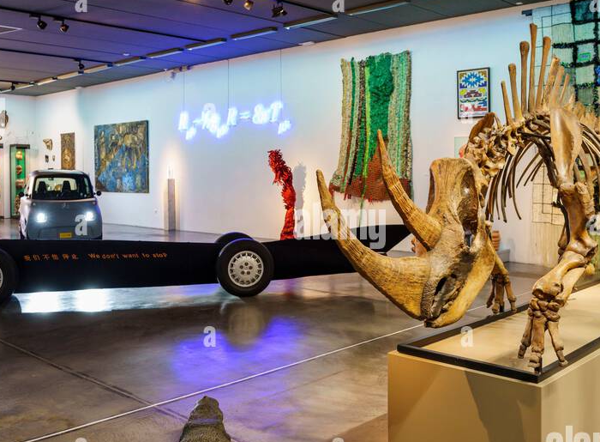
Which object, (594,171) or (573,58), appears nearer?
(594,171)

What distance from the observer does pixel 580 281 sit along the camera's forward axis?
5.90m

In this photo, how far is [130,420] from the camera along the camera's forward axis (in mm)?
3900

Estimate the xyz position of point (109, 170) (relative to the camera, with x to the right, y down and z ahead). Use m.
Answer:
(-5.05, -1.32, 18.33)

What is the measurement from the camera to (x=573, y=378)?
2.86m

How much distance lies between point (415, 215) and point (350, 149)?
952 centimetres

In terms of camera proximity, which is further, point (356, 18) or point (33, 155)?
point (33, 155)

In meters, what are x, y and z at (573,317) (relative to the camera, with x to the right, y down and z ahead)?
(1.63, 0.58, 3.88)

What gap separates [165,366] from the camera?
5.03 m

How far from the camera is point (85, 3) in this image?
398 inches

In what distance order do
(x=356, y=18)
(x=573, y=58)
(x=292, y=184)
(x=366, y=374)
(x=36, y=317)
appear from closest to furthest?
1. (x=366, y=374)
2. (x=36, y=317)
3. (x=573, y=58)
4. (x=356, y=18)
5. (x=292, y=184)

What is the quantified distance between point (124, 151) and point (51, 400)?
1404 centimetres

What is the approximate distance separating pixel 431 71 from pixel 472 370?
8.83m

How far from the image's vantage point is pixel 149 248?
24.0 ft

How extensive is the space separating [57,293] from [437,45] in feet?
22.6

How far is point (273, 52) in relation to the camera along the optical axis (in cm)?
1367

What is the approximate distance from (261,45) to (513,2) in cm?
499

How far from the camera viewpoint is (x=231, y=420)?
3859 mm

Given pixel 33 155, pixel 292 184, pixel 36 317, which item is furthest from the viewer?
pixel 33 155

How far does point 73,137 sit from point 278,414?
56.3 feet

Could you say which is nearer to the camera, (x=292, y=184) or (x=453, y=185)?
(x=453, y=185)

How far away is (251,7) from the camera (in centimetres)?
1002

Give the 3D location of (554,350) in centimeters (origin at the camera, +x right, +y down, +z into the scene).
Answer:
(121, 61, 308)
